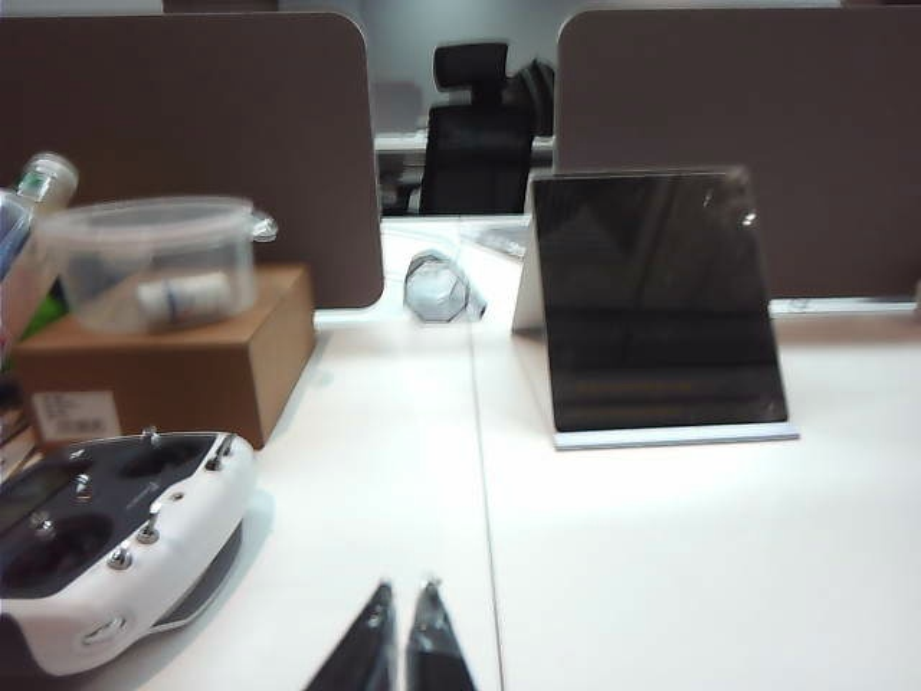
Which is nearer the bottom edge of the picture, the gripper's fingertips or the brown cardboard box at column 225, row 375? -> the gripper's fingertips
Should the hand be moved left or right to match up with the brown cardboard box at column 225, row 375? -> left
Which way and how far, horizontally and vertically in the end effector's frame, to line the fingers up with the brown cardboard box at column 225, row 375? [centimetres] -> left 18.1; down 17.8
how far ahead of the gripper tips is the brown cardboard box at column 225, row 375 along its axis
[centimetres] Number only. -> 35.6
